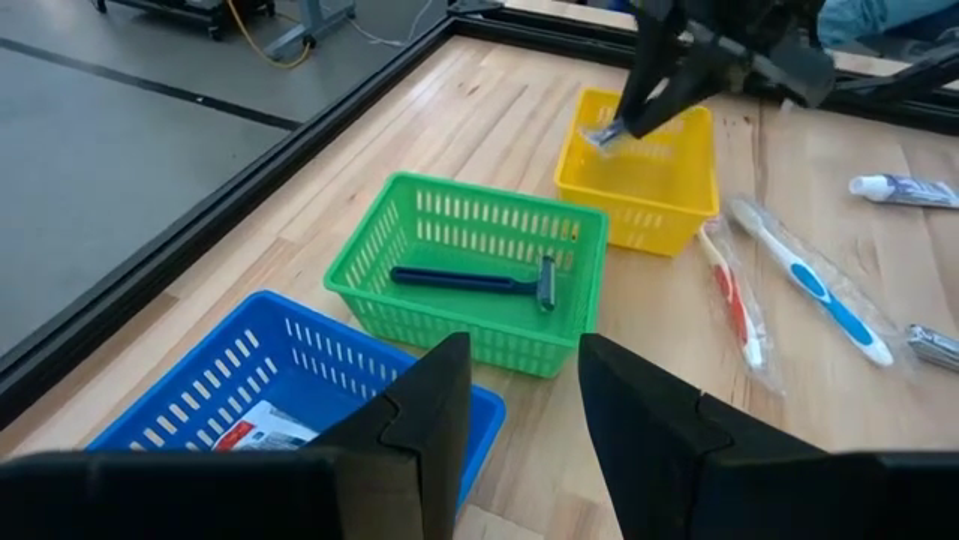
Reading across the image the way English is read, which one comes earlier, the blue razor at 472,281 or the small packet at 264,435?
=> The small packet.
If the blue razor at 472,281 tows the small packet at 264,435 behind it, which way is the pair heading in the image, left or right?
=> Right.
